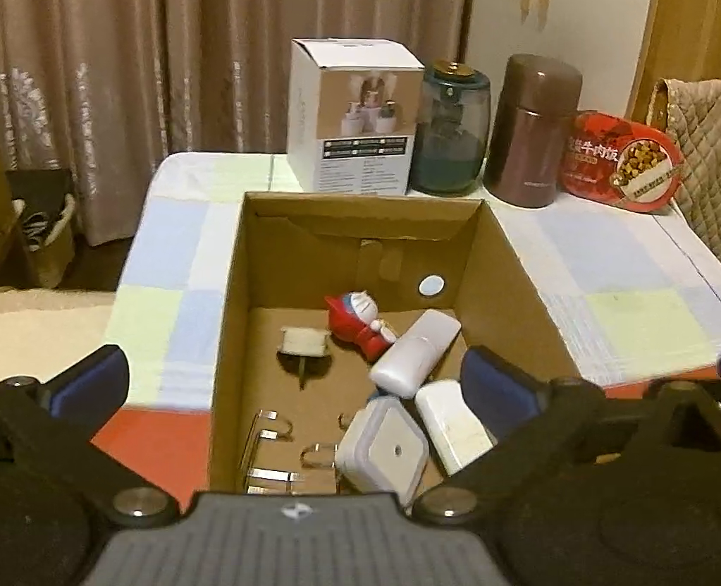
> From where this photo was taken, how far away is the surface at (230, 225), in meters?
around 0.602 m
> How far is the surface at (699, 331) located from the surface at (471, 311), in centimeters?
around 31.6 cm
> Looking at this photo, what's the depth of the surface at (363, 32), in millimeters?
around 1383 mm
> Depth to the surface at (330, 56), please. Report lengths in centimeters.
around 56.3 cm
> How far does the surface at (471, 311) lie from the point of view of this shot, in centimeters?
around 48.6 cm
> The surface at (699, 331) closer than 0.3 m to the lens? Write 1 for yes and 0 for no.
0
